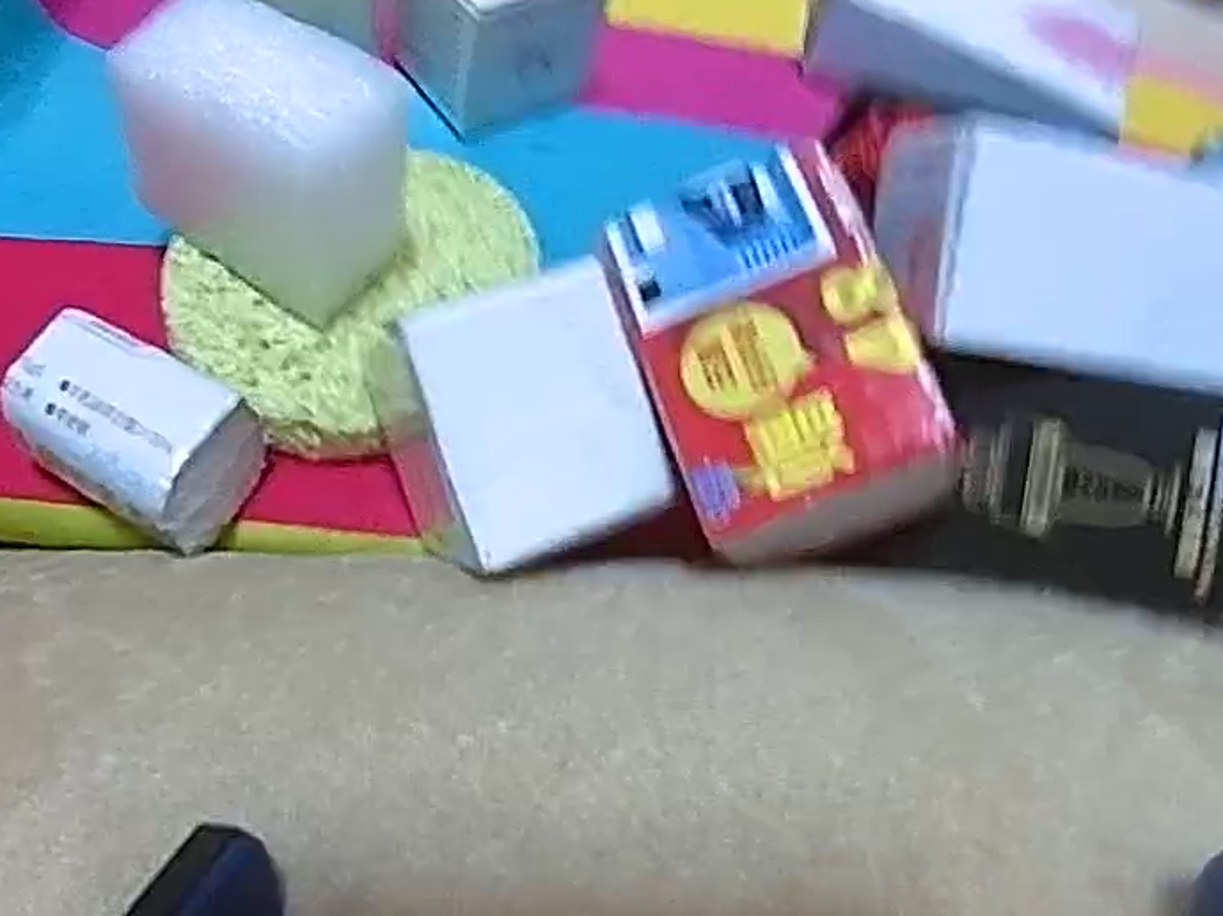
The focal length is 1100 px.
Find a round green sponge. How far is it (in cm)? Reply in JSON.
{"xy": [469, 236], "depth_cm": 21.7}
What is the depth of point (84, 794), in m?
0.12
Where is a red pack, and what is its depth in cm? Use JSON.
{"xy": [794, 389], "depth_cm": 16.1}
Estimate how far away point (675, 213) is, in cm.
16.5
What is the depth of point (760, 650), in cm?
15.2
